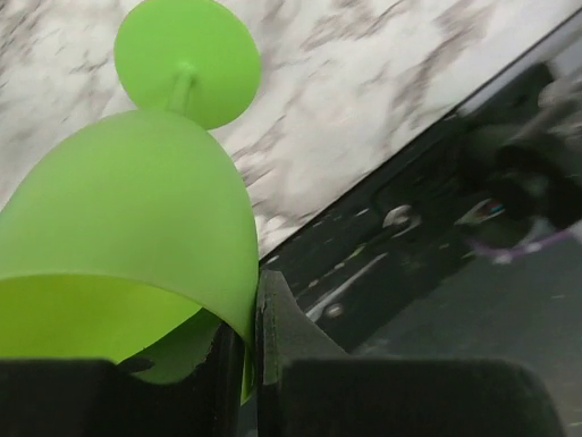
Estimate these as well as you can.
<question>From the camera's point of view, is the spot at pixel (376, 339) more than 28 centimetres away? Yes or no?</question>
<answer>yes</answer>
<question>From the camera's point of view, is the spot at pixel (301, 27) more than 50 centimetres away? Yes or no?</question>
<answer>no</answer>
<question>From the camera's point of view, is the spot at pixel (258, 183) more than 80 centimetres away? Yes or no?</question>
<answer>no</answer>
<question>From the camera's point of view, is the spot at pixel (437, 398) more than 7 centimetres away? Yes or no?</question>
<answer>no</answer>
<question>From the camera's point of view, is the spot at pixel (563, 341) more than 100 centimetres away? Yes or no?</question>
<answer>no</answer>
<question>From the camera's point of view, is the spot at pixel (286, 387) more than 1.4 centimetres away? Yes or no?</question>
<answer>yes</answer>
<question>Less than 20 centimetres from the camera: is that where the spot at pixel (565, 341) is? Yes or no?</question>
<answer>no</answer>
